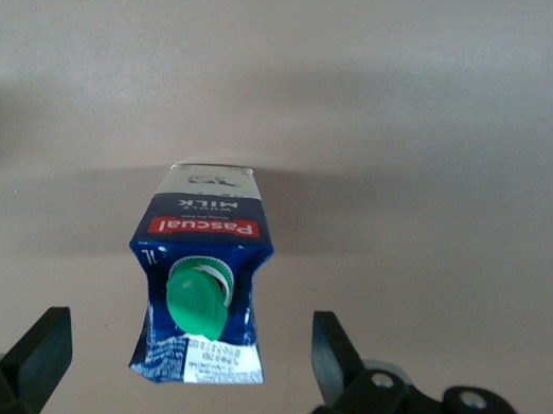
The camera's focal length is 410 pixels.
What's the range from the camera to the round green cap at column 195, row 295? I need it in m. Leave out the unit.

0.183

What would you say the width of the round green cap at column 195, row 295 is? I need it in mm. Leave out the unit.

28

